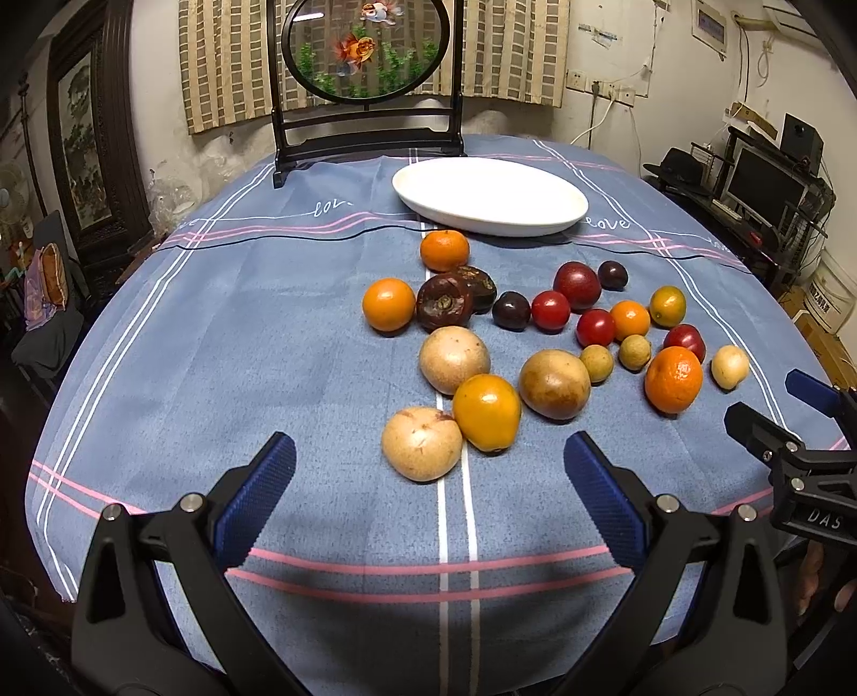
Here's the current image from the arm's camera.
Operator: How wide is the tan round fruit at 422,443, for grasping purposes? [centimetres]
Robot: 3.9 centimetres
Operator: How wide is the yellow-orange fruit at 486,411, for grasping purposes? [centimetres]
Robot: 3.5 centimetres
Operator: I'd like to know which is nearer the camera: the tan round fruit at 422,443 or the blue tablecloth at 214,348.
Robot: The tan round fruit
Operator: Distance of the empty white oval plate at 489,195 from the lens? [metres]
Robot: 0.422 metres
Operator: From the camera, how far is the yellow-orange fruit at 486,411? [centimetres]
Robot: 16.0 centimetres
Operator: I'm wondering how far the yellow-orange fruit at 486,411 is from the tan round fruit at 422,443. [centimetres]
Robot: 3.6 centimetres
